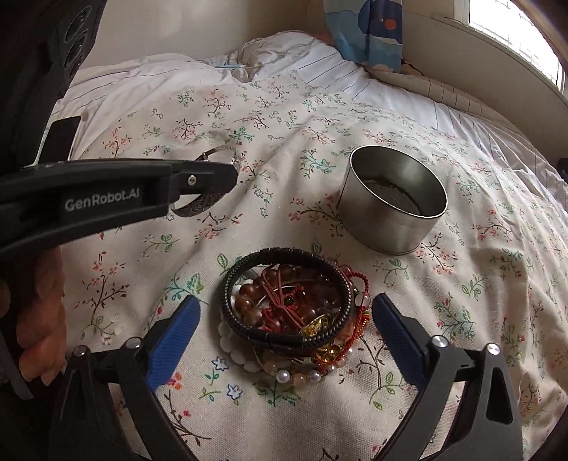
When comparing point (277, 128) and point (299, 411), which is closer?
point (299, 411)

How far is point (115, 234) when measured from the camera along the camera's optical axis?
16.1cm

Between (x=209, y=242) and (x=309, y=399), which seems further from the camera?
(x=209, y=242)

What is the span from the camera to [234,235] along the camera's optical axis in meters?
0.16

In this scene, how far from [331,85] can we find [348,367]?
2.190 ft

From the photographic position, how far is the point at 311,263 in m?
0.15

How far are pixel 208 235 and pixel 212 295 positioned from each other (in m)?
0.05

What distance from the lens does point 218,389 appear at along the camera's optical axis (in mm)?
92

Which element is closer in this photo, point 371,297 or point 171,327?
point 171,327

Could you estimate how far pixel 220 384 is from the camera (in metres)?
0.09

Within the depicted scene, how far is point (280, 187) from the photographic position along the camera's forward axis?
8.59 inches

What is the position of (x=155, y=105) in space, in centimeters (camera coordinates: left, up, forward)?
(21.1, 21.7, 25.9)

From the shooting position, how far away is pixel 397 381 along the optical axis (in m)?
0.10

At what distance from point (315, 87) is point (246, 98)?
0.808ft

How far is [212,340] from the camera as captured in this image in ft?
0.37

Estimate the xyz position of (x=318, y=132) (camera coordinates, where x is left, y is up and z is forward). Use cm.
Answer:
(-5.0, 15.7, 29.6)

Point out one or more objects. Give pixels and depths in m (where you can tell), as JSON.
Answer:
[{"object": "bangle", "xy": [197, 209]}, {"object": "open round metal tin", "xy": [383, 231], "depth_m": 0.161}]

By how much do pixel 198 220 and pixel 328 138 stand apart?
213mm
